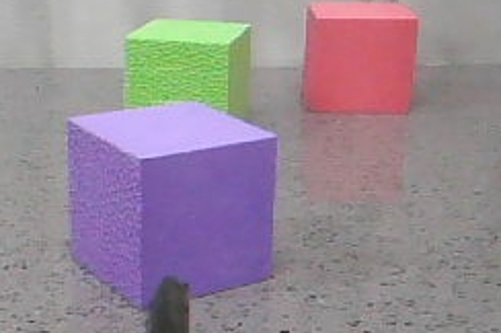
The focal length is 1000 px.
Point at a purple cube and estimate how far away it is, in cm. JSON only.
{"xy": [171, 183], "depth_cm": 36.1}
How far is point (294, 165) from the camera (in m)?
0.539
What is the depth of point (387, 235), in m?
0.444
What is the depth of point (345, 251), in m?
0.427
